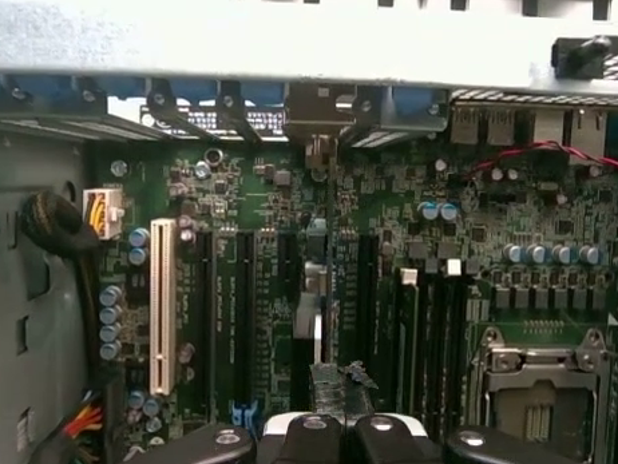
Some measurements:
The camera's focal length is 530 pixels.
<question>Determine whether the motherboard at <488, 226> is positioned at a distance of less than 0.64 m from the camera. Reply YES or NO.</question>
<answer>YES</answer>
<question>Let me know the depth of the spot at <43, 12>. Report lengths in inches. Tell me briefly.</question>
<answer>The distance between the lens and the spot at <43, 12> is 4.4 in.</answer>
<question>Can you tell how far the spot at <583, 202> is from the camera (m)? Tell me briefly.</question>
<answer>From the viewpoint of this photo, the spot at <583, 202> is 0.272 m away.</answer>
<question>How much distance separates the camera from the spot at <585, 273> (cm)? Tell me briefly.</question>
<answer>The spot at <585, 273> has a depth from the camera of 27.5 cm.</answer>
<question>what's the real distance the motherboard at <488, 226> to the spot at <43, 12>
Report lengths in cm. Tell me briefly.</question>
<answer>A string stretched from the motherboard at <488, 226> to the spot at <43, 12> would measure 22.4 cm.</answer>
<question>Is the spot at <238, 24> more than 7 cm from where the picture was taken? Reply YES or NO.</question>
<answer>YES</answer>
